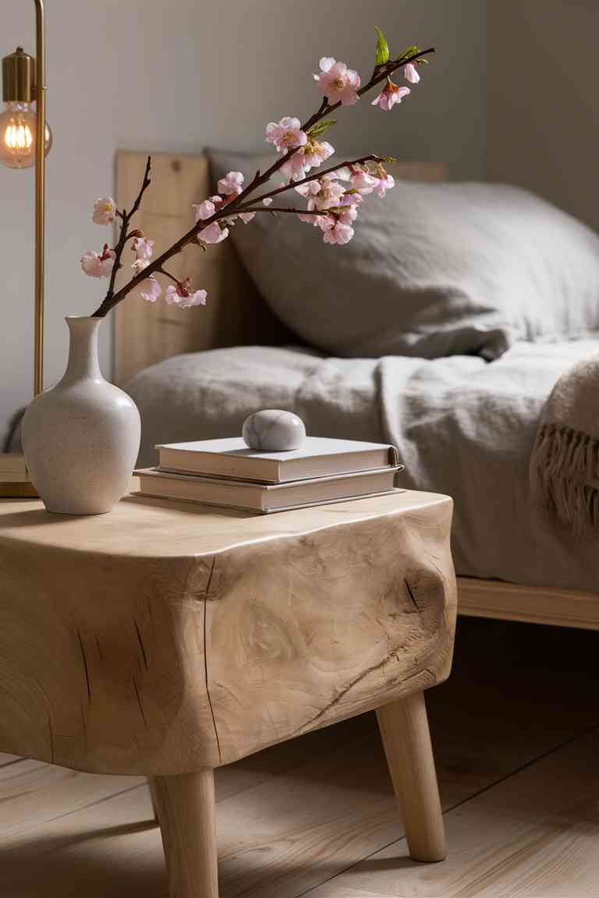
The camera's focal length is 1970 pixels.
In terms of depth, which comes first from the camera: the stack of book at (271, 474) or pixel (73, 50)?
Should be the stack of book at (271, 474).
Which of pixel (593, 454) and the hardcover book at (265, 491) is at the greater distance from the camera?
I think pixel (593, 454).
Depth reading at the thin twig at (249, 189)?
1.77 m or so.
